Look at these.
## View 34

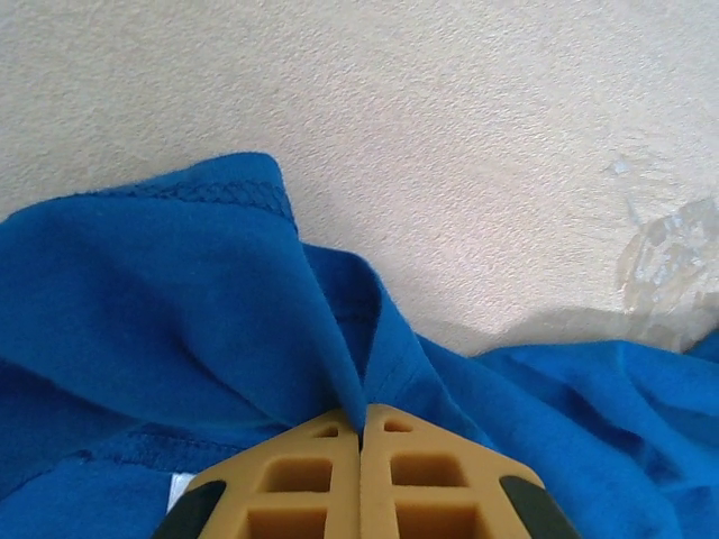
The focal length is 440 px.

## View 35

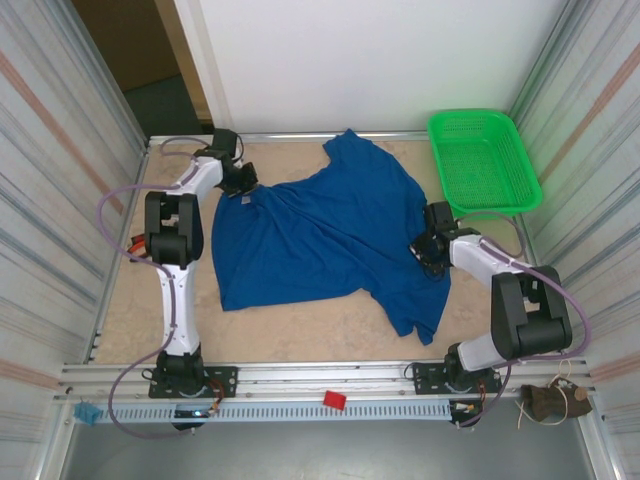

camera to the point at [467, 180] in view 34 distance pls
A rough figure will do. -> Looks like 12 cm.
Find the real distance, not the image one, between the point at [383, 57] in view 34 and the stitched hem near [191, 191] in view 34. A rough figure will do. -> approx 6 cm
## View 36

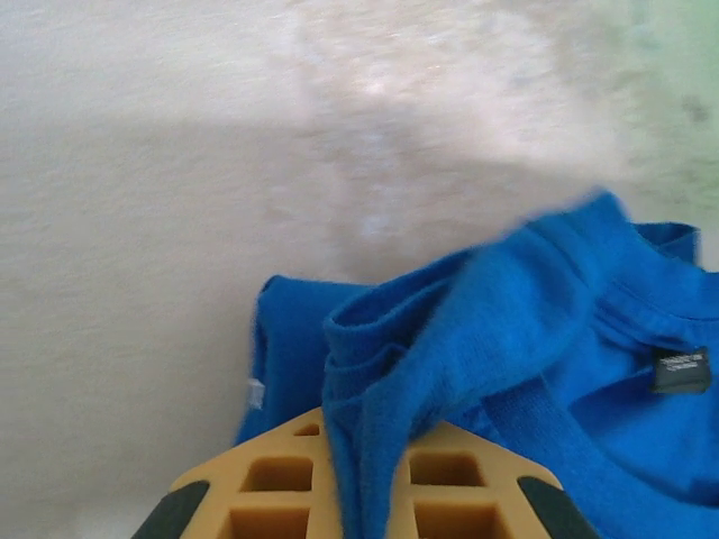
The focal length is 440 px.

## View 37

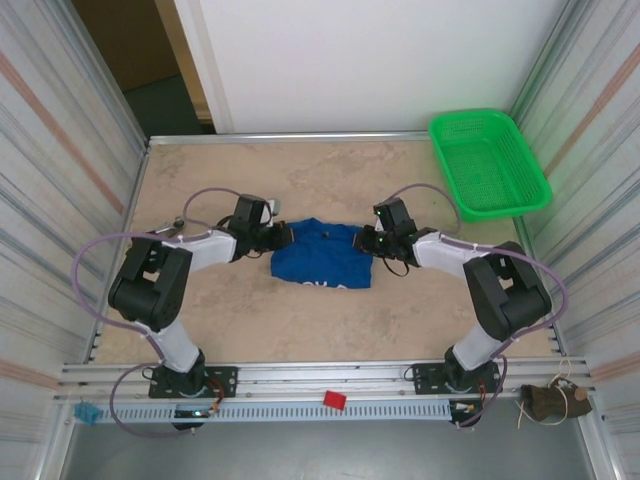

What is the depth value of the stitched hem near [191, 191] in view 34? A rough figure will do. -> I'd say 9 cm.
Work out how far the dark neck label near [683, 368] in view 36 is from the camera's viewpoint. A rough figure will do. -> It's roughly 12 cm from the lens.
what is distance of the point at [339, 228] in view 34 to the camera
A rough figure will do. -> It's about 11 cm away.
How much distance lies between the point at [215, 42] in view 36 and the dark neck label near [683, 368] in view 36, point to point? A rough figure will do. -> It comes to 16 cm.
